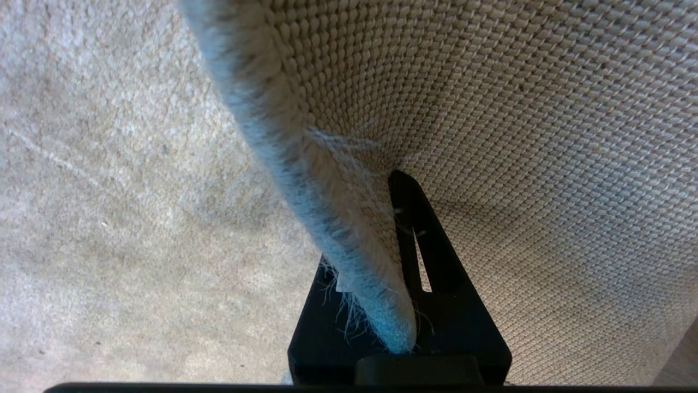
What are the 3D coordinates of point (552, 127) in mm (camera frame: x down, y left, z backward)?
(-26, -79, -135)

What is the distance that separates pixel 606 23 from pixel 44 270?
1.053ft

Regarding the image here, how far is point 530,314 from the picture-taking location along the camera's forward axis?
194 mm

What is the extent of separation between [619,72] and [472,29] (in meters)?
0.055

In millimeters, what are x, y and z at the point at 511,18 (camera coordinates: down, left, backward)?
(-59, -53, -114)

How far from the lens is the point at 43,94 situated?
15.0 cm

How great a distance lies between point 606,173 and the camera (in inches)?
5.59

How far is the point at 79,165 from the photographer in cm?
17.3

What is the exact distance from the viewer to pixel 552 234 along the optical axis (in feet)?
0.533

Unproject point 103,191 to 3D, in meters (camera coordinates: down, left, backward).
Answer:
(-0.002, 0.133, -0.184)

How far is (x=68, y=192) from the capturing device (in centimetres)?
18.3

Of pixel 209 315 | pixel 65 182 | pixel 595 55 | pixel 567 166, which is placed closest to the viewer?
pixel 595 55

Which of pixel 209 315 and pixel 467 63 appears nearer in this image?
pixel 467 63

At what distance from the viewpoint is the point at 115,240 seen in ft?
0.679

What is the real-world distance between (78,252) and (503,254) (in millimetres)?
248

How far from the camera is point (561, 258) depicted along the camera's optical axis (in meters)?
0.170

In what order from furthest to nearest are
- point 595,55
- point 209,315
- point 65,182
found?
1. point 209,315
2. point 65,182
3. point 595,55

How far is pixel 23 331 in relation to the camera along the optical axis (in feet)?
0.861

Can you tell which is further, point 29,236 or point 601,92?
point 29,236

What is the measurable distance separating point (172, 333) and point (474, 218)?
0.244 m

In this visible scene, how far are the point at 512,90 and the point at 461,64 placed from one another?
2.2 cm

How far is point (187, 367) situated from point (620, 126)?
0.345 metres

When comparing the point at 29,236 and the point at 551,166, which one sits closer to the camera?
the point at 551,166
